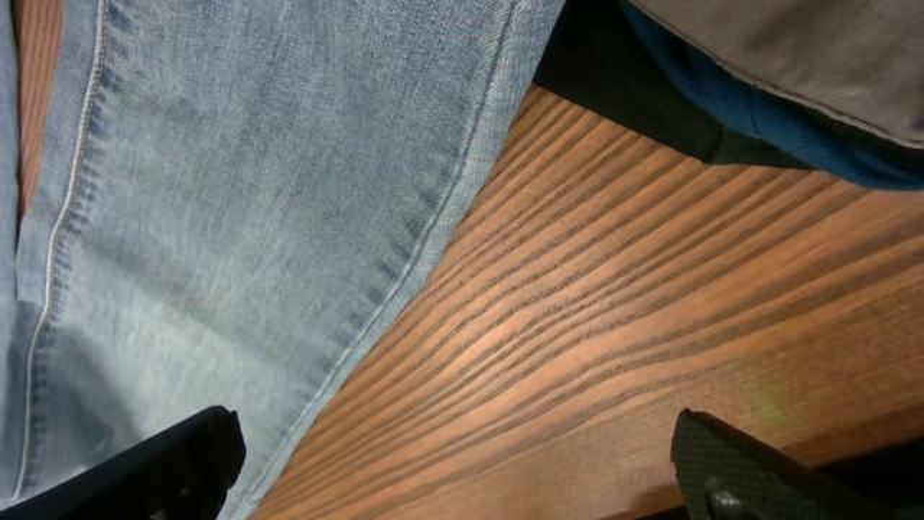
To bring the tool in line with the grey garment near (829, 52), nudge it right.
The TCP must translate sideways to align with the light blue jeans near (277, 129), by 3 inches left.
The remaining forward travel before the fingers are even with the light blue jeans near (277, 129) is 4 inches.
In the end effector frame, the vertical misalignment between the approach axis and the grey garment near (829, 52) is 3 inches up.
